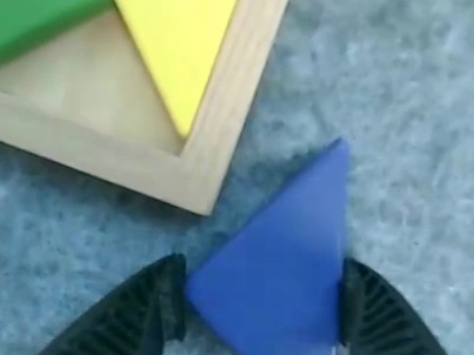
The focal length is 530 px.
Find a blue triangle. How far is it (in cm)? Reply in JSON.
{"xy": [265, 292], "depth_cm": 11.0}
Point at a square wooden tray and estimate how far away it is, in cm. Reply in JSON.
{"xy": [77, 104], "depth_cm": 11.6}
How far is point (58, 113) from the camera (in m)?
0.113
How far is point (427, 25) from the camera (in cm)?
11.6
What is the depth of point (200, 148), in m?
0.111
